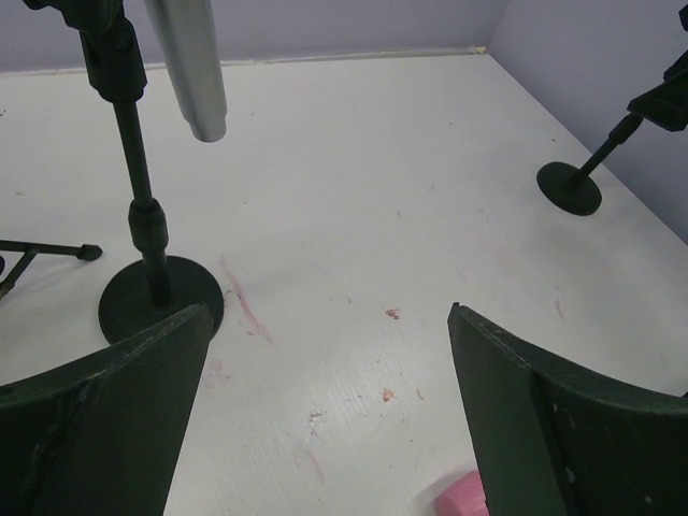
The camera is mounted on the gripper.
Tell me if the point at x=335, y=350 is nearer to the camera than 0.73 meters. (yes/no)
Yes
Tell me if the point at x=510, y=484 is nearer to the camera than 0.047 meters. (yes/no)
No
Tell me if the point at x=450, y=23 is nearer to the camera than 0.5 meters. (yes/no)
No
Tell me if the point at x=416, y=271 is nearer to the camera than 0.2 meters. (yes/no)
No
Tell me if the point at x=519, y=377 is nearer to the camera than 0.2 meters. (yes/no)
Yes
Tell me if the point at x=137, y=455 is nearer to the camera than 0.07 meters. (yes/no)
No
